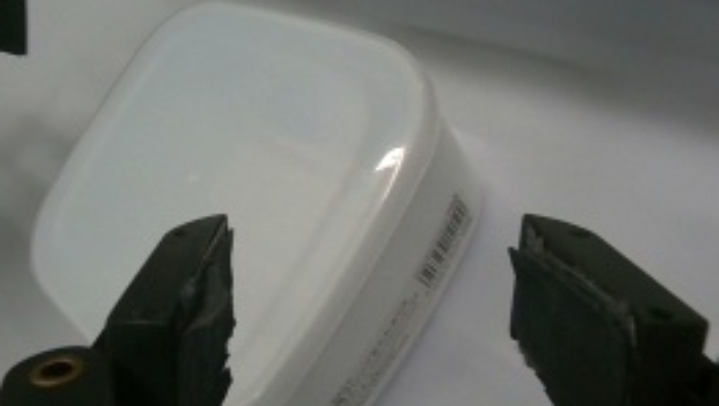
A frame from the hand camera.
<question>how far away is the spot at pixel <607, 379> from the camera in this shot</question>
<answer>The depth is 7.4 centimeters.</answer>
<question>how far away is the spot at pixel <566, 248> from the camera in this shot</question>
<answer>The depth is 8.7 centimeters.</answer>
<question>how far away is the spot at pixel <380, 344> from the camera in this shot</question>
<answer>The depth is 16.7 centimeters.</answer>
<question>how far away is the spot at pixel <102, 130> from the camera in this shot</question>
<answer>The depth is 20.1 centimeters.</answer>
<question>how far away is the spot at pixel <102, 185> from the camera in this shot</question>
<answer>The depth is 18.9 centimeters.</answer>
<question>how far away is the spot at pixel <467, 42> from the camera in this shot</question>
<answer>The depth is 22.8 centimeters.</answer>
